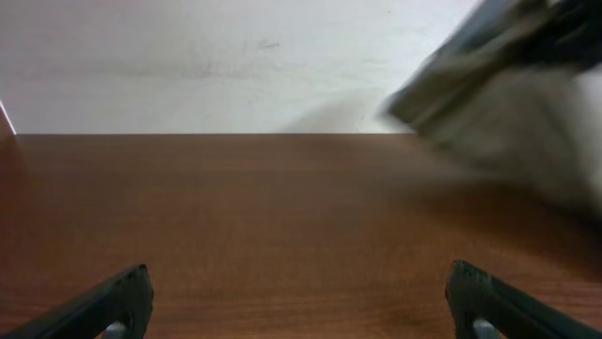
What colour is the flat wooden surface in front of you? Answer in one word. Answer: Brown
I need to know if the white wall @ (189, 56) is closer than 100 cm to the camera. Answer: Yes.
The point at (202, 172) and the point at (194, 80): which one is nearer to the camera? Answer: point at (202, 172)
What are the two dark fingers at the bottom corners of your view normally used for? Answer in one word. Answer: Gripping
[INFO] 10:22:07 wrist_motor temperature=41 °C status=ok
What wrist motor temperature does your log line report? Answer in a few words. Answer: 41 °C
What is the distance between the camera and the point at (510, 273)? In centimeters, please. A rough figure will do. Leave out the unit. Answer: 32
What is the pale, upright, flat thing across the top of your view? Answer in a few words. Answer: A white wall
